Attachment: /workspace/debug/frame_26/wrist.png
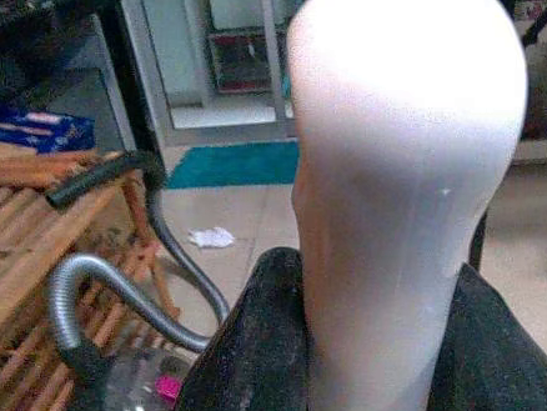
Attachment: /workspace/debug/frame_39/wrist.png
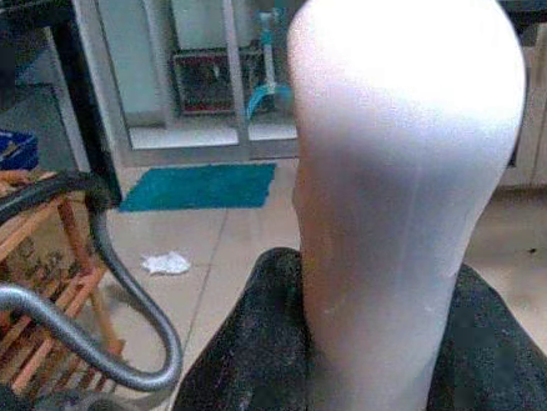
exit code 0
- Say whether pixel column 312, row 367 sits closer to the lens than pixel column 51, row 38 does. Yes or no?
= Yes
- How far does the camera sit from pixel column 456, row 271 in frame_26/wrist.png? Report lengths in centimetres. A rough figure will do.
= 6
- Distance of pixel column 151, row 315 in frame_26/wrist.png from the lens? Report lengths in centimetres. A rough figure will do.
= 85
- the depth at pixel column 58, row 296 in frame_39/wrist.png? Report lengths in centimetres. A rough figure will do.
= 87
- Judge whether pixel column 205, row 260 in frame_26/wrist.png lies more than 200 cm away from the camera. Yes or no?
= No
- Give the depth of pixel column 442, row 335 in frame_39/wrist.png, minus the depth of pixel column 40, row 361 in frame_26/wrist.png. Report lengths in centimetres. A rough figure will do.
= -68
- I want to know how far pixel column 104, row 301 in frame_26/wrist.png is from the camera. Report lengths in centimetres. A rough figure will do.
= 84
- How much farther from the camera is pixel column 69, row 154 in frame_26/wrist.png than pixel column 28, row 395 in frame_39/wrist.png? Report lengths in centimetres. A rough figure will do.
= 13
